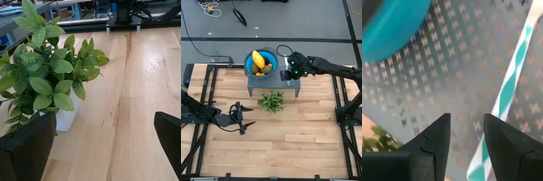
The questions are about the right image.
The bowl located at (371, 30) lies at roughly 4 inches from the camera.
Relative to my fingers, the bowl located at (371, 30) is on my left.
